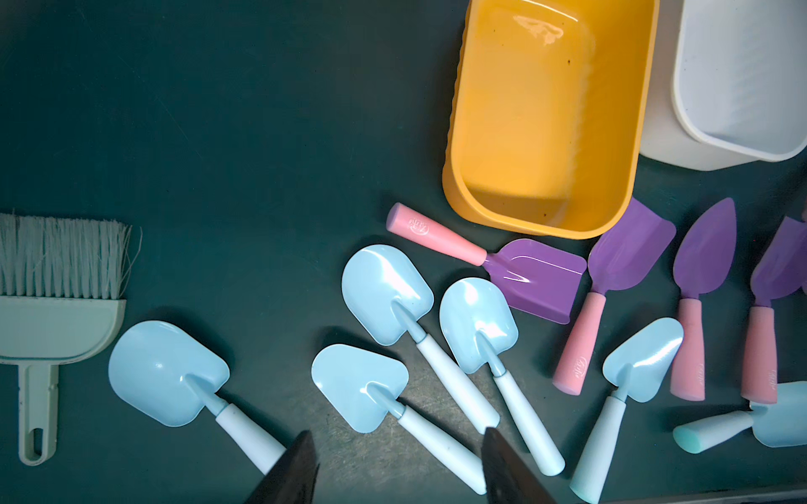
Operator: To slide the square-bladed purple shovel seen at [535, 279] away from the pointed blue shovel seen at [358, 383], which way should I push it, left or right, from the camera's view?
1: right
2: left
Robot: 1
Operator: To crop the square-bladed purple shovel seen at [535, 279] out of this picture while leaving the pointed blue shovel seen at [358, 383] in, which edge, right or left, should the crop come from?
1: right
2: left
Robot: 1
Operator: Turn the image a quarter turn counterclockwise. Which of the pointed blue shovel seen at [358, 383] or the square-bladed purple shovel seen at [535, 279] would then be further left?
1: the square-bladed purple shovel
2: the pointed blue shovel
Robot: 1
